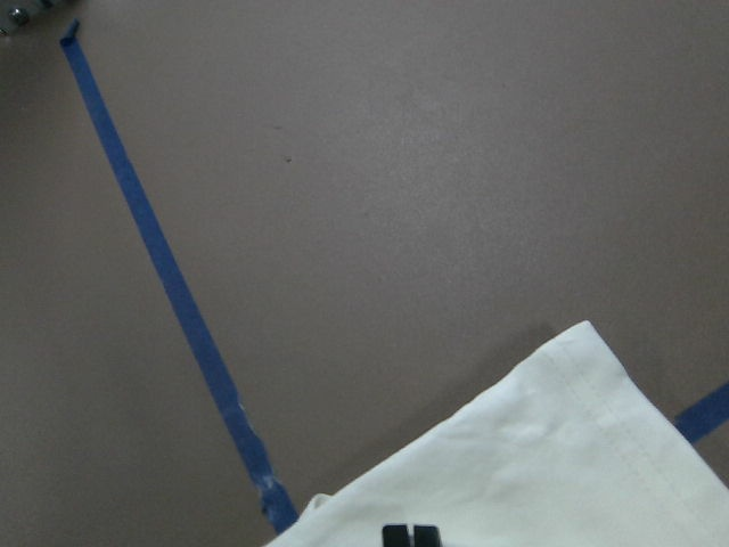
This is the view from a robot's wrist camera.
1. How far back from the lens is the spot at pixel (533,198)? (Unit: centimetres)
~22.7 centimetres.
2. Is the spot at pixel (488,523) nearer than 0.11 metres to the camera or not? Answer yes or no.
No.
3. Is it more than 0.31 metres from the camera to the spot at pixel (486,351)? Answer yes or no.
No.
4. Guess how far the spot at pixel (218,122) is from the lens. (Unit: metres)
~0.275 metres.
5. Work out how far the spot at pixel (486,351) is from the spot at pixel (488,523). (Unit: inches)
~2.4 inches.
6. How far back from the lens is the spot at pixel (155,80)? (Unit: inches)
~11.6 inches.
